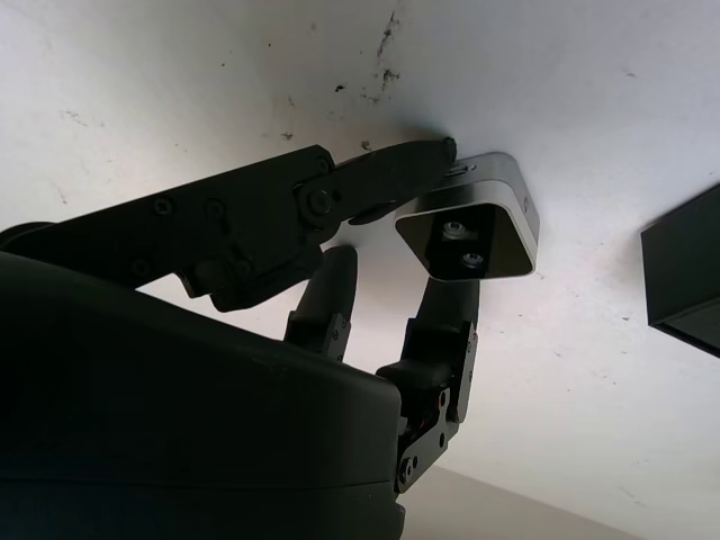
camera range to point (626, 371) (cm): 25
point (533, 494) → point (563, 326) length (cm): 56
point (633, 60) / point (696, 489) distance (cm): 49
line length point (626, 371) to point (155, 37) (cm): 28
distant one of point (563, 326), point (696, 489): point (696, 489)
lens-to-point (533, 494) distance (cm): 67
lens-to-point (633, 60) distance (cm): 11
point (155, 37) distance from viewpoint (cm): 15
